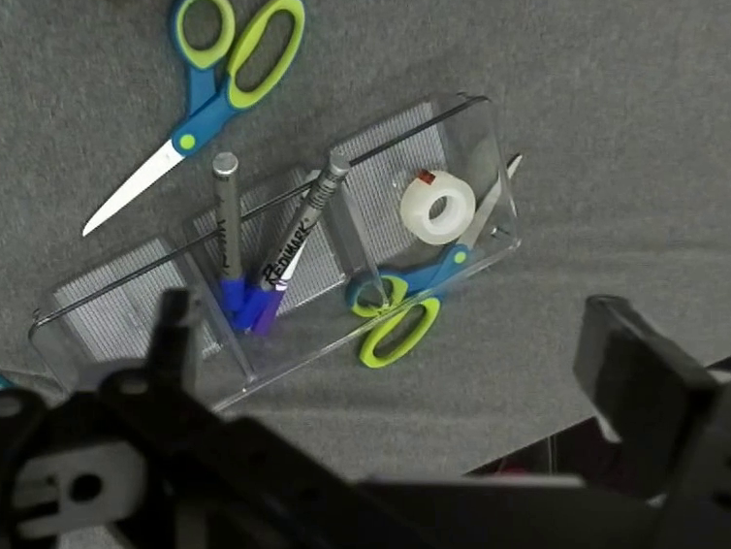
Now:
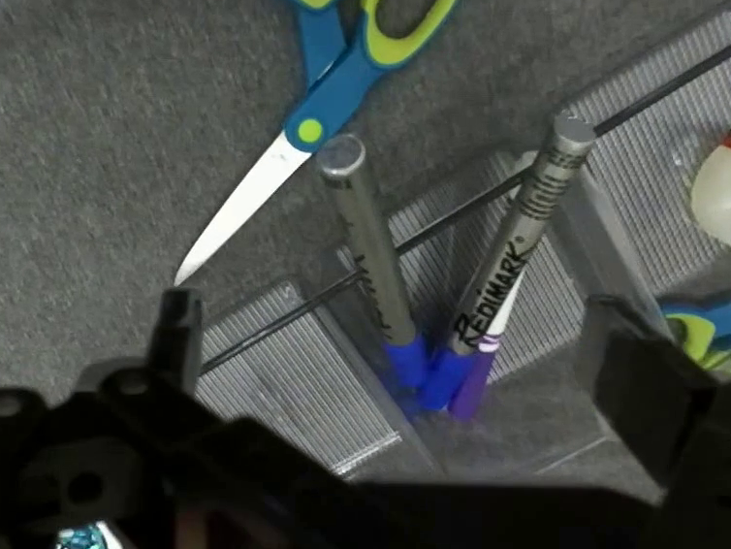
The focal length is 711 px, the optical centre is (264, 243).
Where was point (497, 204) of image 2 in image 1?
[294, 199]
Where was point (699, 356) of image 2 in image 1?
[399, 301]
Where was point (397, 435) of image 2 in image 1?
[218, 346]
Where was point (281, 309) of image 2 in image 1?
[152, 257]
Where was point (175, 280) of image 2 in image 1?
[83, 232]
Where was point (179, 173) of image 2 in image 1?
[97, 158]
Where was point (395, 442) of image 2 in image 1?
[215, 352]
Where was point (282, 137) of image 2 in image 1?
[169, 143]
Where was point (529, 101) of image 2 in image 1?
[317, 139]
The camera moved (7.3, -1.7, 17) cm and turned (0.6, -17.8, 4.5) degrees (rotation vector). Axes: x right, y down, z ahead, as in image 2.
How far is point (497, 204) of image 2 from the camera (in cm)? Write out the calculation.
In image 1: (294, 199)
Lens distortion: small
Without the rotation = (294, 199) rotated by (-0.6, 17.8, -4.5) degrees = (522, 192)
Parallax in x = 522 - 497 = 25 px
Pixels from centre = 522 - 264 = 258 px
Depth = (focal length · move right - pixels from centre · move ahead) / parallax = (711 · 7.3 - 258 · 17) / 25 = (5190.3 - 4386) / 25 = 804.3 / 25 = 32.2 cm
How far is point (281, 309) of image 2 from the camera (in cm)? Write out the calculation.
In image 1: (152, 257)
Lens distortion: small
Without the rotation = (152, 257) rotated by (-0.6, 17.8, -4.5) degrees = (376, 265)
Parallax in x = 376 - 281 = 95 px
Pixels from centre = 376 - 264 = 112 px
Depth = (focal length · move right - pixels from centre · move ahead) / parallax = (711 · 7.3 - 112 · 17) / 95 = (5190.3 - 1904) / 95 = 3286.3 / 95 = 34.6 cm
